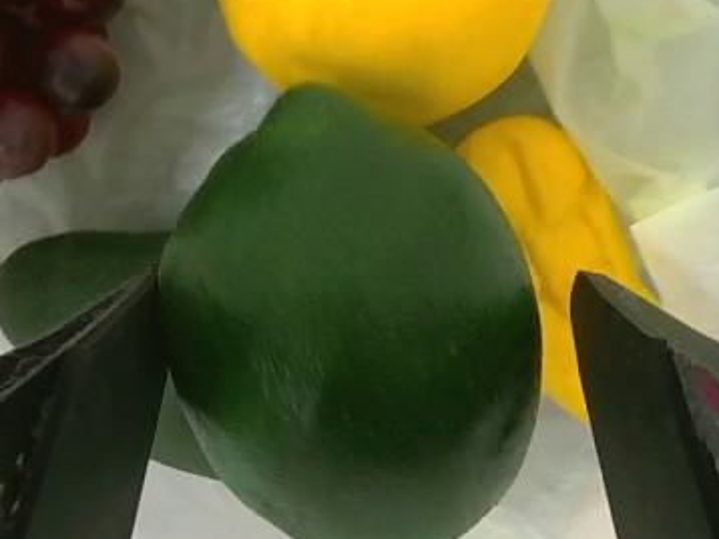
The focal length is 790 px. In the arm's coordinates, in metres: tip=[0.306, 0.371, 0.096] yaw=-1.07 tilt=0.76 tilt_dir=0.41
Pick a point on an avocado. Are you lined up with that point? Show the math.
Avocado: at (346, 361)
Going straight down, the gripper lands at: (371, 290)
Gap right in the image ≈ -0.006 m
Gap up in the image ≈ -0.001 m
Image right, in the arm's axes = (cos(yaw), sin(yaw)) = (cos(-1.07), sin(-1.07)) = (0.480, -0.877)
Image up, in the arm's axes = (-sin(yaw), cos(yaw)) = (0.877, 0.480)
Move = gap right · image right + gap up · image up = -0.006 · (0.480, -0.877) + (-0.001) · (0.877, 0.480) = (-0.004, 0.005) m
Target = tip + move = (0.306, 0.371) + (-0.004, 0.005) = (0.302, 0.376) m
Distance to move = √((-0.004)² + 0.005²) = 0.006 m
Lined up (within 0.02 m)? 0.006 < 0.02, so yes
